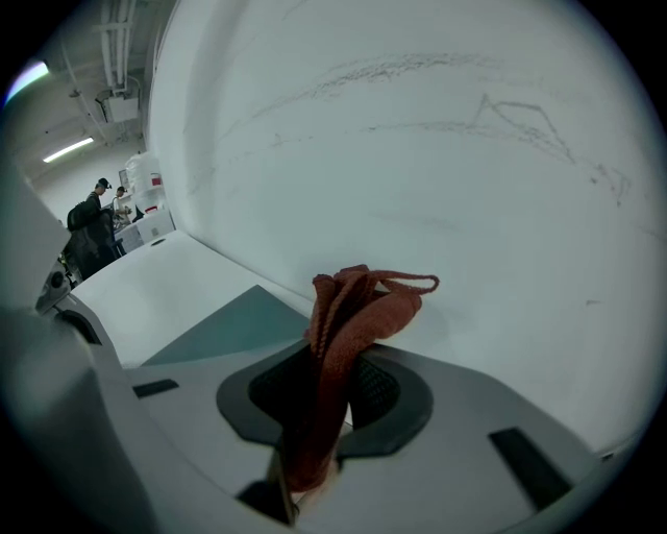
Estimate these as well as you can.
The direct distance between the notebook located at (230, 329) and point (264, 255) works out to 107 mm.
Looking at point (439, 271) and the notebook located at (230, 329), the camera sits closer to point (439, 271).
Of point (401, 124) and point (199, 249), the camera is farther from point (199, 249).
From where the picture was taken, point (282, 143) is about 117 mm away.
